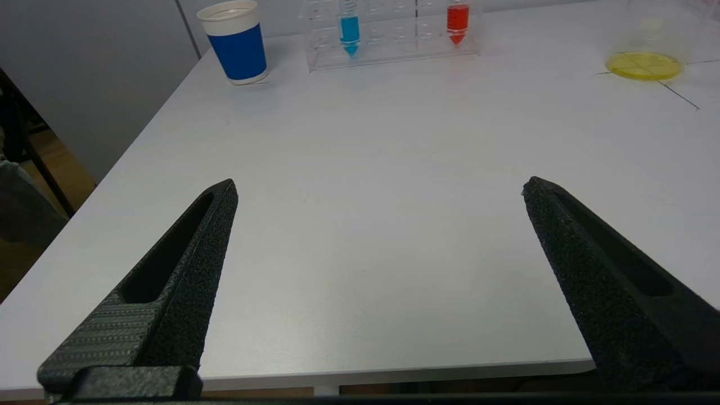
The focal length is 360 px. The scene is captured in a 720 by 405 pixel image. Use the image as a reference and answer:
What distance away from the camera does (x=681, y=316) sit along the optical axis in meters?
0.067

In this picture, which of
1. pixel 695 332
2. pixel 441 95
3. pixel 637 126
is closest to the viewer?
pixel 695 332

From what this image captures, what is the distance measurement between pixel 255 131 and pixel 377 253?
223 mm

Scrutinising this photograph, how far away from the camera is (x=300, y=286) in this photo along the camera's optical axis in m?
0.250

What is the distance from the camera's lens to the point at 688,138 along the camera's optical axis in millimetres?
315

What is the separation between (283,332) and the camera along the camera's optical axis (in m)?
0.227

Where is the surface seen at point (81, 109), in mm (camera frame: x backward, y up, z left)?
(-835, 209, 639)

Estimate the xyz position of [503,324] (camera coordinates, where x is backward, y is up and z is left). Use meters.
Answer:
(-0.214, -0.074, -0.087)

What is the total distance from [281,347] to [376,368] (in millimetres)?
59

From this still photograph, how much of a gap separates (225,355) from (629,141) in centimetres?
37.1

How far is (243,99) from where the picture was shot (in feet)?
1.549

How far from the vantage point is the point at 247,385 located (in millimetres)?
212

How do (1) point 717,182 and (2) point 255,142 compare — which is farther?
(2) point 255,142

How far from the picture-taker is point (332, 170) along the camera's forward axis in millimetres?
339

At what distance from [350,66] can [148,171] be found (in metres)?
0.293

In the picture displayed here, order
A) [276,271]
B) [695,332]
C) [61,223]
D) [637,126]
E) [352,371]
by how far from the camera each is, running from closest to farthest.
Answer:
[695,332] < [352,371] < [276,271] < [637,126] < [61,223]

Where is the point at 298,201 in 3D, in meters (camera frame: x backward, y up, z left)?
(-0.314, -0.001, 0.050)

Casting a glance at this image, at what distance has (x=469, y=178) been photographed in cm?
31.0

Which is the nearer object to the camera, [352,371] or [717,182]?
[352,371]

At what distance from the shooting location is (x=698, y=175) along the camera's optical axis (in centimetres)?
28.1

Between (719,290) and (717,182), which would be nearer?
(719,290)

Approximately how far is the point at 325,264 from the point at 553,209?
18.3 centimetres

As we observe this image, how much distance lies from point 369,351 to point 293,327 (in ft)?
0.167
